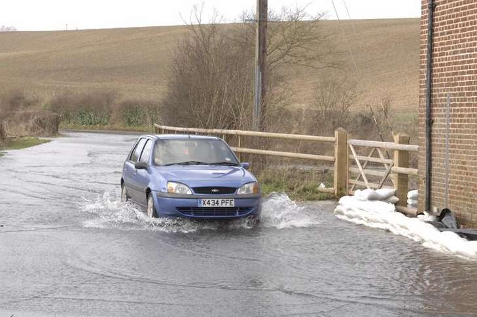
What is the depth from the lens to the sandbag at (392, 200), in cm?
1527.3
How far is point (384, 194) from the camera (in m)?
15.19
